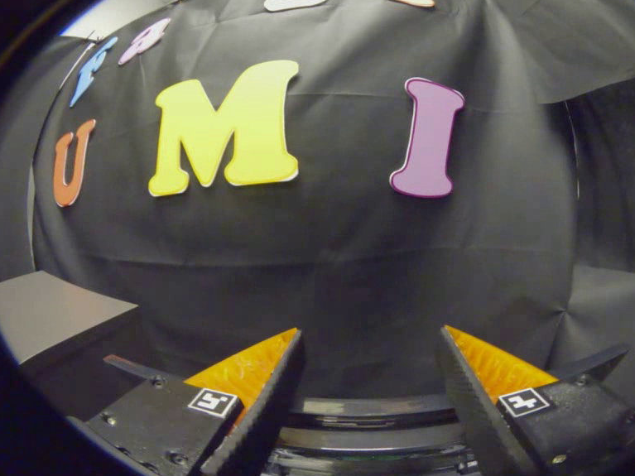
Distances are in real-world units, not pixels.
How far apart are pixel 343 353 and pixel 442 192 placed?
1.632 feet

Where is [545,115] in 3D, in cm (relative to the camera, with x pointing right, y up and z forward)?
(49.3, 32.7, 36.9)

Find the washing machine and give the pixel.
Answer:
(368, 435)

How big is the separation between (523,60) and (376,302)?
791mm

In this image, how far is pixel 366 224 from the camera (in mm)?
529

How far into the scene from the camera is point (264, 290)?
1.880 feet

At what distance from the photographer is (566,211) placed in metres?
0.382

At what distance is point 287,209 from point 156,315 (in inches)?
20.29

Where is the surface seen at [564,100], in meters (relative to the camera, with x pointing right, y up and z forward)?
(0.537, 0.373, 0.320)

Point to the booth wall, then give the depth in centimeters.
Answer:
(351, 262), 55.1 centimeters

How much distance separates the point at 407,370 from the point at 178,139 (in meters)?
0.858

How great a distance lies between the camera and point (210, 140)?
0.486 meters

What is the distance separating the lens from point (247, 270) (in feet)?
1.845

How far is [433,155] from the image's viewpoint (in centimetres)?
48.6

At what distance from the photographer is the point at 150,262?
573 millimetres

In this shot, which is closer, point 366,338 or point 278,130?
point 278,130

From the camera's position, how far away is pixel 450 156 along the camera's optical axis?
1.624 feet
